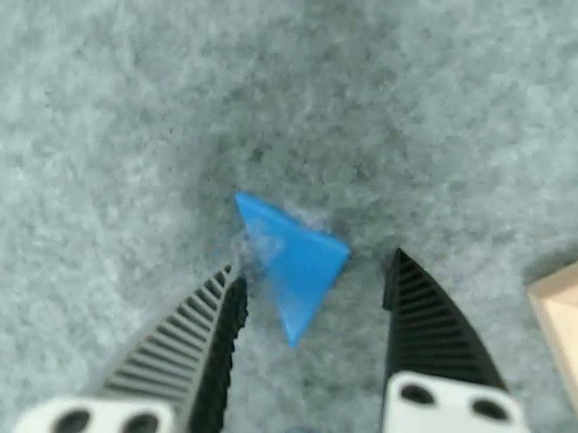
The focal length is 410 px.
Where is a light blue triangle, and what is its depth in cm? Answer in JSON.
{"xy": [293, 262], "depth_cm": 11.7}
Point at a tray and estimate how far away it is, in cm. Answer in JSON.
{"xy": [555, 308], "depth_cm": 11.5}
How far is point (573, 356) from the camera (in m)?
0.120
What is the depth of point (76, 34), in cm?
10.7
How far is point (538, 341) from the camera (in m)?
0.128
